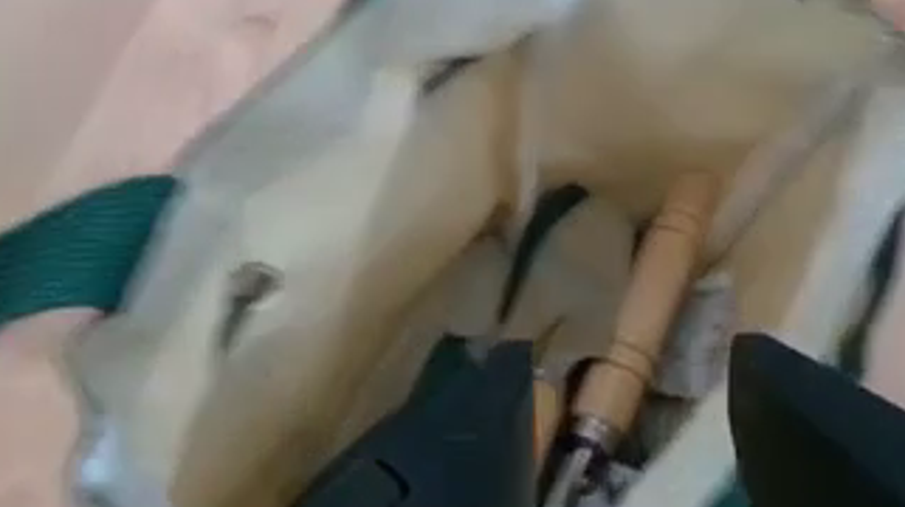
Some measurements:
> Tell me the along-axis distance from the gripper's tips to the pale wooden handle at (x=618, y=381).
roughly 133 millimeters
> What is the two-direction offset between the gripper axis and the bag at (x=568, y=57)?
3 millimeters to the left, 10 millimeters up
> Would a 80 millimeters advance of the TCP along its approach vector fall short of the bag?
yes
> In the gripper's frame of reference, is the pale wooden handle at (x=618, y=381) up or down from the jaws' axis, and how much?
80 millimeters down
